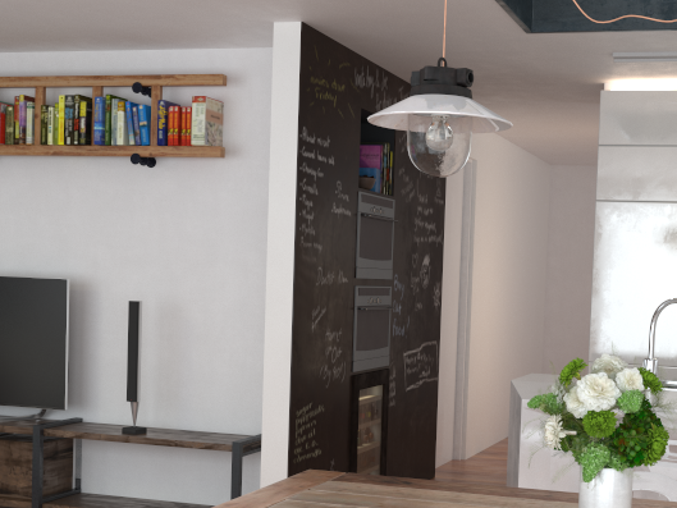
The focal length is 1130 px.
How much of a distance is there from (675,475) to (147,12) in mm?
3132

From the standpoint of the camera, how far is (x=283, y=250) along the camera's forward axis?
5381 mm

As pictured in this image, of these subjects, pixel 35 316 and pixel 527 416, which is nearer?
pixel 527 416

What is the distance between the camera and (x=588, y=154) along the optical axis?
9.99m

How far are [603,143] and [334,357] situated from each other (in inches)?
77.3

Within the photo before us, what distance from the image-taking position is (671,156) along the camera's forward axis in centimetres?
620

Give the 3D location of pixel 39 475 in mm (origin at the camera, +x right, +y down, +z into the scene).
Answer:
(-1552, 1157, 6025)

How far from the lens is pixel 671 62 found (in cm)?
561

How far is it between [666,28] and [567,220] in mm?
6029

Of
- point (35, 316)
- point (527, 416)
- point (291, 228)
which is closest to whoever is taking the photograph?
point (527, 416)

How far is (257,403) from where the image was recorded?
600 cm

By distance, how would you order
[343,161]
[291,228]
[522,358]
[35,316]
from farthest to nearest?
[522,358] → [35,316] → [343,161] → [291,228]

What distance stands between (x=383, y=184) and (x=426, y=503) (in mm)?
3671

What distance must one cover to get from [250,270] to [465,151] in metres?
3.27

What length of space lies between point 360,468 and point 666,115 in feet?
8.49

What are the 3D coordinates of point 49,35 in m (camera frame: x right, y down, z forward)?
(-1.45, -1.10, 6.05)

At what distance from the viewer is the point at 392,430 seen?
674 centimetres

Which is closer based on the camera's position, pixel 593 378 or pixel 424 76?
pixel 593 378

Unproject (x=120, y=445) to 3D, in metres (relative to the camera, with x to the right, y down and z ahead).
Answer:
(-1.18, 1.05, 6.29)

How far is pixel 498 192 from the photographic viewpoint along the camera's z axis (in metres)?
9.08

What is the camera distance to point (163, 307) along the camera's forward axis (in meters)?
6.22

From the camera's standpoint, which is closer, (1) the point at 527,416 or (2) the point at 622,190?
(1) the point at 527,416

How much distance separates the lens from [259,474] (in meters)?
5.99
